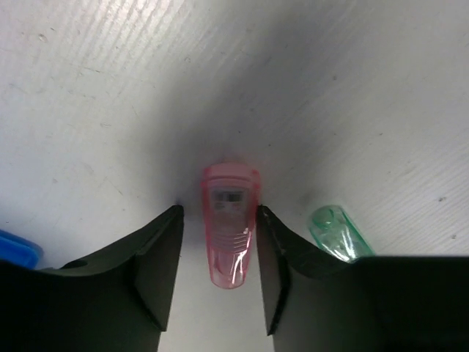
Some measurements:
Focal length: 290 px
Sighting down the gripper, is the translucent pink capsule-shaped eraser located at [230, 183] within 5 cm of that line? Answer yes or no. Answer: Yes
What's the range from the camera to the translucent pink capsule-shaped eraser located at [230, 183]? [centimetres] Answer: 13.2 cm from the camera.
